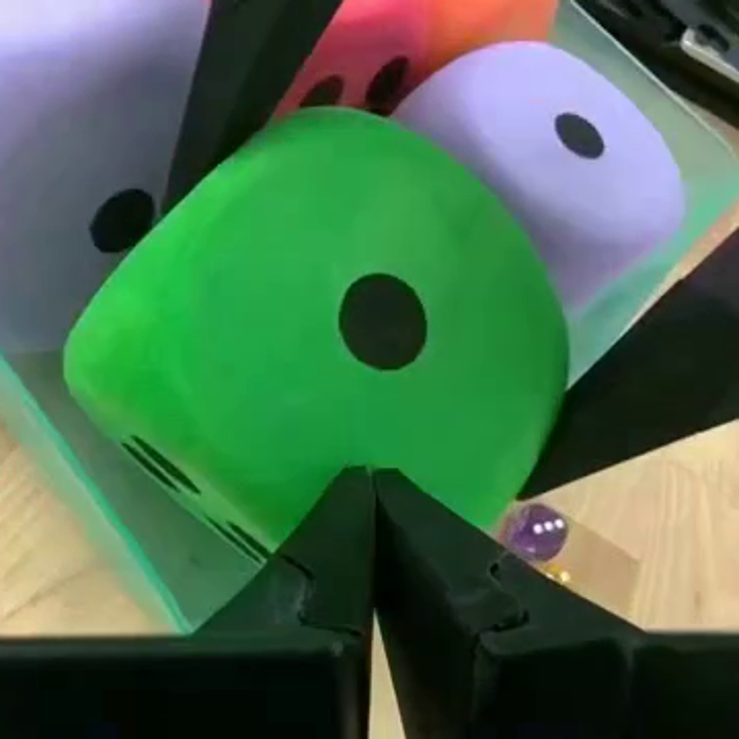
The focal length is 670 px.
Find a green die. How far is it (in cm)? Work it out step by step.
Position in the image: (321, 329)
Edges: (180, 205), (507, 502)
Size in pixels = √((507 - 180)² + (502 - 205)²) = 442 px
True size ≈ 7.7 cm
Depth = focal length × true size / size in pixels = 670 × 7.7 / 442 = 11.7 cm
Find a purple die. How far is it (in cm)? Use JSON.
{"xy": [1, 105], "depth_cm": 11.8}
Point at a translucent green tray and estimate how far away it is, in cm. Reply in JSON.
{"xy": [183, 567], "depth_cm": 17.3}
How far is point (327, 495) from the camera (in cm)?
9.5
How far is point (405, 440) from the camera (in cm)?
11.3
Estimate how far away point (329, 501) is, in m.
0.092
